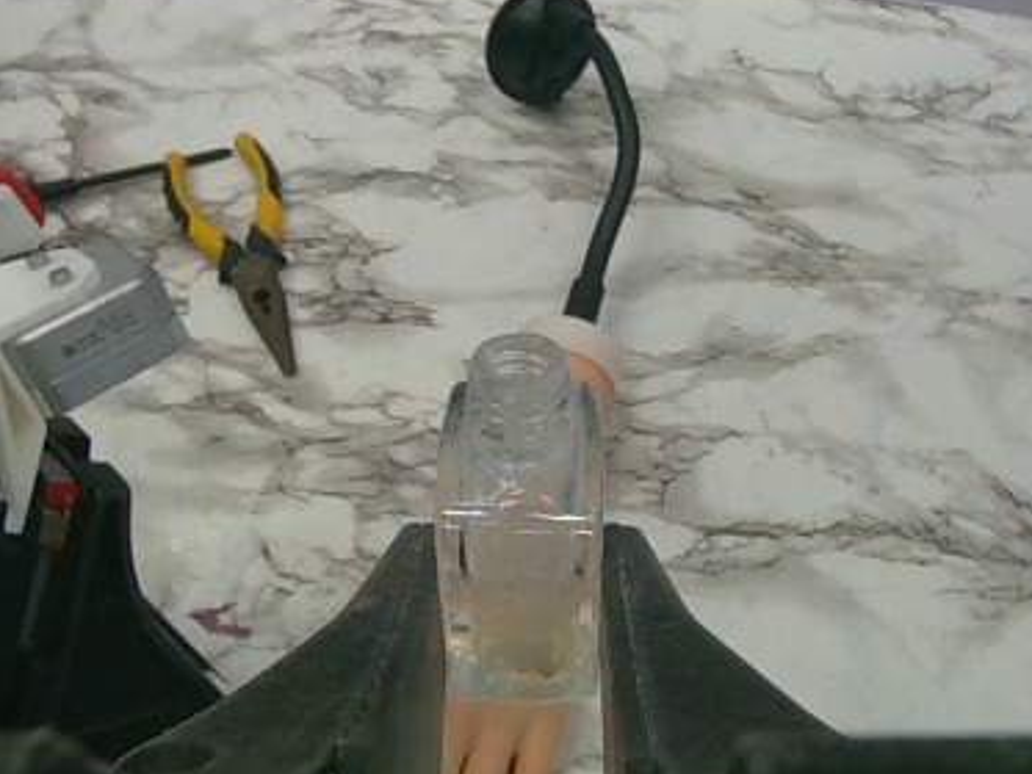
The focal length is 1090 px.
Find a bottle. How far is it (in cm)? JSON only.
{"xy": [518, 487], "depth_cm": 12.9}
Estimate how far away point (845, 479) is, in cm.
46.8
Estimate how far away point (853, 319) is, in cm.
52.0
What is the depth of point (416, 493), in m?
0.465
